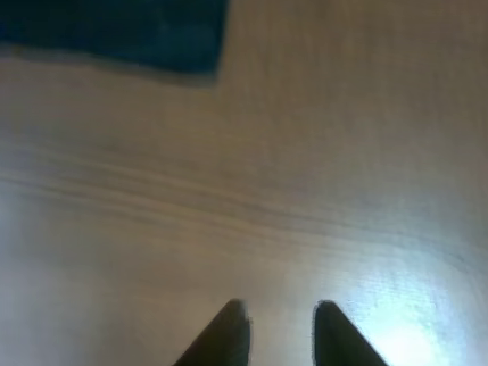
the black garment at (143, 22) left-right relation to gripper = Left
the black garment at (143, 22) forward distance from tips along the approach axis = 185 mm
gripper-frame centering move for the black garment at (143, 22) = 89 mm left, then 68 mm up
